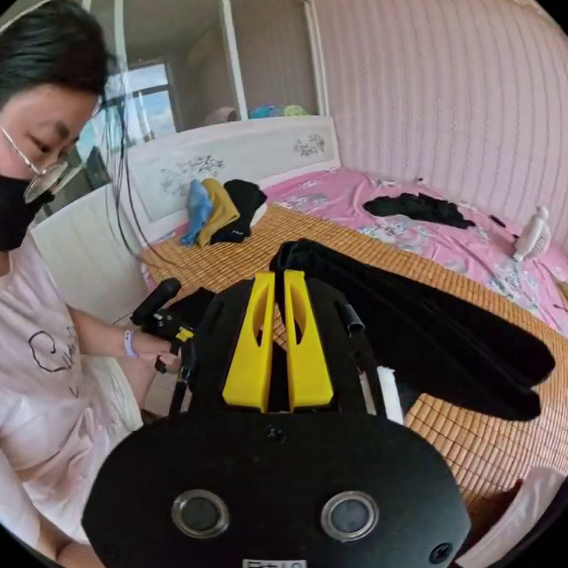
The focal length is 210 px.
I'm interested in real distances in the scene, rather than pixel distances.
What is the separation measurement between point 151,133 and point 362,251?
4.573 feet

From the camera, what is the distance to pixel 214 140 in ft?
3.578

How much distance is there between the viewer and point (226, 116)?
3.849 feet

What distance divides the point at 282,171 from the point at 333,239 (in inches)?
36.80

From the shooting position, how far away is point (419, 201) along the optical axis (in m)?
1.073

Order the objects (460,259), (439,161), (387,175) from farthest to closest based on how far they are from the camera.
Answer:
(387,175)
(439,161)
(460,259)

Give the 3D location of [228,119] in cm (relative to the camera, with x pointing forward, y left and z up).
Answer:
(118.1, 39.1, 117.1)

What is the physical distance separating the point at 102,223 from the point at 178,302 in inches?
35.41

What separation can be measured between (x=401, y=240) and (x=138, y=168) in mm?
1440

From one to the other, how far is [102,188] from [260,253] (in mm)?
1058

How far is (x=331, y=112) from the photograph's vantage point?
5.252 feet

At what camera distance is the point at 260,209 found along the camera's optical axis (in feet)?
3.669

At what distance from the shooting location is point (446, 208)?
39.65 inches

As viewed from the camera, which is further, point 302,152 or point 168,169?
point 302,152

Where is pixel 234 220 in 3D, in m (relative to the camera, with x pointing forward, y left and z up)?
(0.911, 0.225, 0.288)

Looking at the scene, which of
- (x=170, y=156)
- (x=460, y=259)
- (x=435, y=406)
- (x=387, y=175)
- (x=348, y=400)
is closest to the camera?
(x=348, y=400)

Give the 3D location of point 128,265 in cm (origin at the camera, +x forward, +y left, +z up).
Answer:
(126.6, 113.1, 12.2)

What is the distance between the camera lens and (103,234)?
1012 mm

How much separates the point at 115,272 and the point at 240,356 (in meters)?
1.668

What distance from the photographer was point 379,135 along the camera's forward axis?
1472 millimetres

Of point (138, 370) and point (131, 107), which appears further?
point (131, 107)

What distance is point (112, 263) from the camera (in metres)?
1.180
